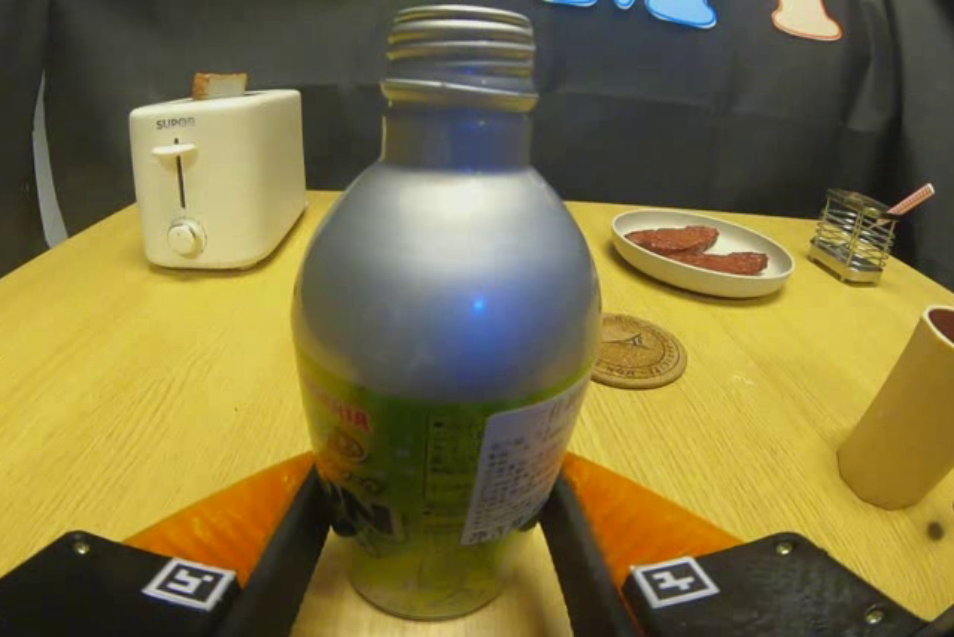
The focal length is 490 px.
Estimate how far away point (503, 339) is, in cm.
7.8
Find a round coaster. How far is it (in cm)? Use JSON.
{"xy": [638, 357], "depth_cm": 29.9}
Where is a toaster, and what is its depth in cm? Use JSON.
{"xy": [215, 145], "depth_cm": 33.4}
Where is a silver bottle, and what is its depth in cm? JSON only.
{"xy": [446, 305], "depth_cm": 7.7}
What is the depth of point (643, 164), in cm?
79.6
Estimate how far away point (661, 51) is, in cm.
70.3
